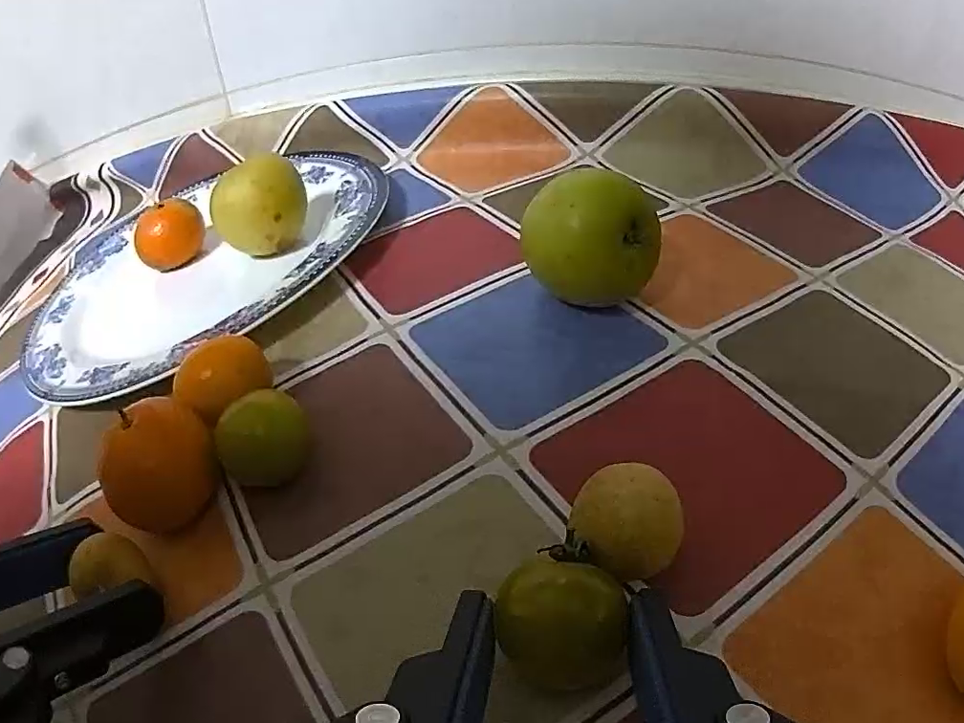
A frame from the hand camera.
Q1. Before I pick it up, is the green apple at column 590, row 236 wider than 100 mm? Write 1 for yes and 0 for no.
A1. 0

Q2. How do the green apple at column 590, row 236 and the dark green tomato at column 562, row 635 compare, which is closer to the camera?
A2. Closer: the dark green tomato

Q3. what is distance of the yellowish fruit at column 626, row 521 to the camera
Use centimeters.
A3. Maybe 12.5 cm.

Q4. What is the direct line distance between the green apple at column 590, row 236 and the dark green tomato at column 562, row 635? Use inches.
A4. I get 5.0 in.

